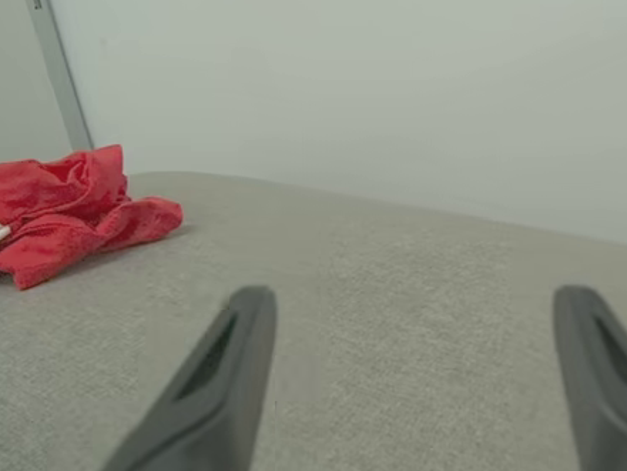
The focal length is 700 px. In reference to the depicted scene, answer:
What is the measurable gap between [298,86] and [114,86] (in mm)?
349

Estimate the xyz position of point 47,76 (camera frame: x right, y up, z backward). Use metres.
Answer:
(-0.372, 0.225, -1.052)

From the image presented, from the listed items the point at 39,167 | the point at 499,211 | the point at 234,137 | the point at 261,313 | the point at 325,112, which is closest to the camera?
the point at 261,313

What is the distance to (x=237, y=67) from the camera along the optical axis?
843mm

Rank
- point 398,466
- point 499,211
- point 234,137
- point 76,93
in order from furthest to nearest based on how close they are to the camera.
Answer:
point 76,93 → point 234,137 → point 499,211 → point 398,466

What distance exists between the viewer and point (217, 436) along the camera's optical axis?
0.084 m

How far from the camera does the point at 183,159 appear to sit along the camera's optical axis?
3.230ft

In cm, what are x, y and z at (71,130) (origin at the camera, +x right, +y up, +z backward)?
(-35.5, 15.5, -109.8)

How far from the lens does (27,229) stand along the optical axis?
479 mm

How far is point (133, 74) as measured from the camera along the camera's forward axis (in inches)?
38.66

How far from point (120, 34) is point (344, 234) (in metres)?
0.597

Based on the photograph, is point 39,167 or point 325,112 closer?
point 39,167

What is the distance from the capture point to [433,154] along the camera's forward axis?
0.699m

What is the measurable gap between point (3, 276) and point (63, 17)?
0.636 meters

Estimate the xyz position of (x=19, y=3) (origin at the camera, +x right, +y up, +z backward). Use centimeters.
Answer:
(-38.8, 30.9, -99.4)

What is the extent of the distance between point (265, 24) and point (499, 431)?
23.94 inches

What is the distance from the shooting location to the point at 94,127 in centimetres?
110.0

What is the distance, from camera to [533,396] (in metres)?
0.294

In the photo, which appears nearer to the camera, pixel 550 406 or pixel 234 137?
pixel 550 406

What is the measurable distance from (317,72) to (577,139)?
29.8 cm

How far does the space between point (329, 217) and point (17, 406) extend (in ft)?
0.845

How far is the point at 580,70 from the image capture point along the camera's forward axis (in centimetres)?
56.8
